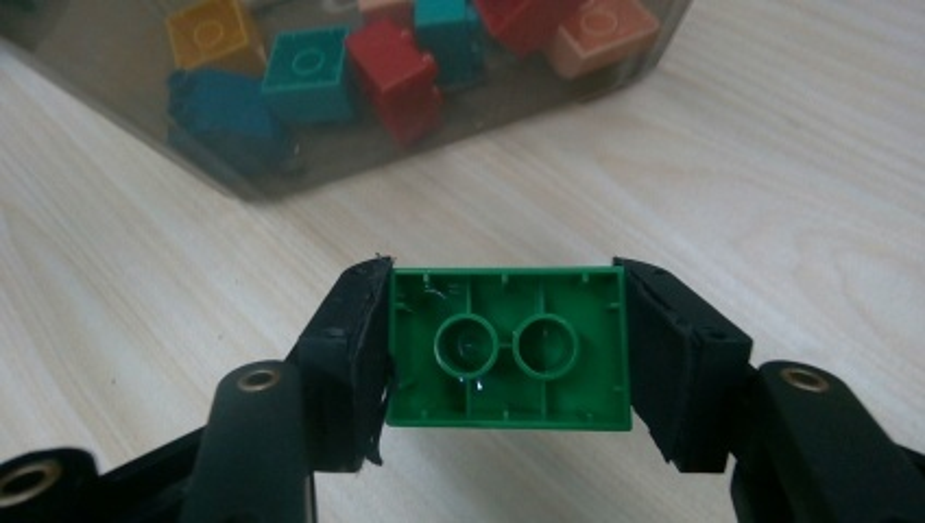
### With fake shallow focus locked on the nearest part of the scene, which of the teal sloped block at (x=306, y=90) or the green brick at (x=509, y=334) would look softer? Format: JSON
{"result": "the teal sloped block"}

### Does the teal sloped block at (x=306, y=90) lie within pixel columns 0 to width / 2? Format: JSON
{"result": "yes"}

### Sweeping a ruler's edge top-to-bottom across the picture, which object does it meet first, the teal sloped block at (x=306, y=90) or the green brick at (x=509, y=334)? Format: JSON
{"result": "the teal sloped block"}

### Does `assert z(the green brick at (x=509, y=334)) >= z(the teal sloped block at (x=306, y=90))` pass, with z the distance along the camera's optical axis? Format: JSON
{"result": "no"}

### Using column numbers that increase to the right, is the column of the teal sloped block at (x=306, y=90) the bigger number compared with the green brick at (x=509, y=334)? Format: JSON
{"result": "no"}

